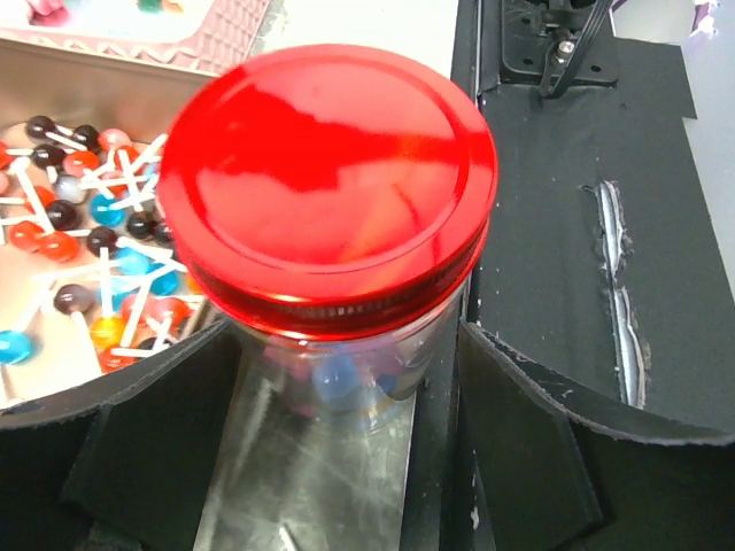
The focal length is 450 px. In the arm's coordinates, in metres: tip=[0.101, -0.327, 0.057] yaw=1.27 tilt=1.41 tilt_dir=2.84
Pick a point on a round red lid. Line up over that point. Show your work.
Round red lid: at (327, 184)
Spot straight below the gripper: (348, 331)
Error right in the picture ≈ -0.001 m
Error up in the picture ≈ -0.003 m
Picture right, in the arm's axes = (cos(yaw), sin(yaw)) = (cos(1.27), sin(1.27)) = (0.296, 0.955)
Picture up, in the arm's axes = (-sin(yaw), cos(yaw)) = (-0.955, 0.296)
Move = error right · picture right + error up · picture up = -0.001 · (0.296, 0.955) + (-0.003) · (-0.955, 0.296) = (0.003, -0.002) m
New position = tip + move = (0.101, -0.327) + (0.003, -0.002) = (0.104, -0.329) m
Length of the move = √(0.003² + (-0.002)²) = 0.004 m
Lined up before moving (within 0.02 m)? 0.004 < 0.02, so yes
